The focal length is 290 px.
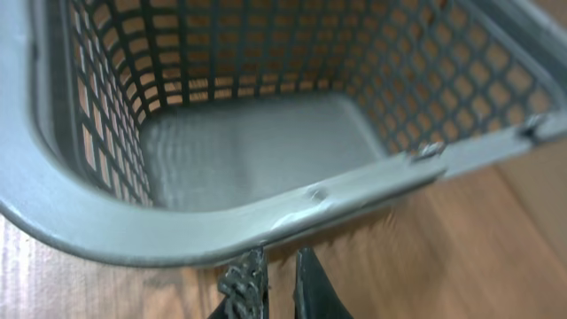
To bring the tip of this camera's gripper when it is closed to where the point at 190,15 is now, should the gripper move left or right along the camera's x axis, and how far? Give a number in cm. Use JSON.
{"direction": "left", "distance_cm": 10.1}

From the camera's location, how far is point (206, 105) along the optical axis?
429 mm

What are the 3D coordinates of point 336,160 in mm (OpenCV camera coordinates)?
(79, 1, 444)

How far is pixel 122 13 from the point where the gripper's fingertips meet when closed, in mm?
295

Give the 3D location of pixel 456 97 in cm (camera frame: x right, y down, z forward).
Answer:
(21.6, -7.9, 35.8)

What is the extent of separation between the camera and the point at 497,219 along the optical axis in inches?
20.75

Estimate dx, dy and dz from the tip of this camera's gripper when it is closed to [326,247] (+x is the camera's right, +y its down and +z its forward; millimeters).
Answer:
(60, 89, 310)

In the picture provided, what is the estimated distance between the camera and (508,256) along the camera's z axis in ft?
1.60

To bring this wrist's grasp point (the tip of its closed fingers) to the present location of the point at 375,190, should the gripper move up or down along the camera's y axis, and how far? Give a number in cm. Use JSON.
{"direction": "up", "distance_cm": 1.8}

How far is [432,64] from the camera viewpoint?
1.228 feet

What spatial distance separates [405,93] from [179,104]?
32.7cm

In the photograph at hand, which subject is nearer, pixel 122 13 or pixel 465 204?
pixel 122 13

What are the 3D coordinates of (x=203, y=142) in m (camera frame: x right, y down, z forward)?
(-0.115, -0.026, 0.409)

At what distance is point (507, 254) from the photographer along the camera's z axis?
19.25 inches

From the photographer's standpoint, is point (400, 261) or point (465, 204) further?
point (465, 204)

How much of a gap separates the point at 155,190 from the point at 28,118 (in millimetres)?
258

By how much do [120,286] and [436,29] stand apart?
1.590ft

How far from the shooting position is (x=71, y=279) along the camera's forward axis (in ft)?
1.02

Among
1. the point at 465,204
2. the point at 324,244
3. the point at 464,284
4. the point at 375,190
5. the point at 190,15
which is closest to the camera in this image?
the point at 375,190

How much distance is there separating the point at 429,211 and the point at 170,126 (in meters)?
0.44

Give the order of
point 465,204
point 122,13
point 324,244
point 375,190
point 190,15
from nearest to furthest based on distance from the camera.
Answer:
point 375,190 → point 122,13 → point 190,15 → point 324,244 → point 465,204

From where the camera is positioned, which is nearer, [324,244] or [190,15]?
[190,15]

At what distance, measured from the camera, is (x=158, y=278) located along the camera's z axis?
1.089 ft

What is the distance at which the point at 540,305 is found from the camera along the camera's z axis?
1.480 feet

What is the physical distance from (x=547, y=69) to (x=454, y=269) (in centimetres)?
30.7

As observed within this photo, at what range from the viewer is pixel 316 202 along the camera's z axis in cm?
13.6

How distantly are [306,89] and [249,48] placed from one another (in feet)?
0.47
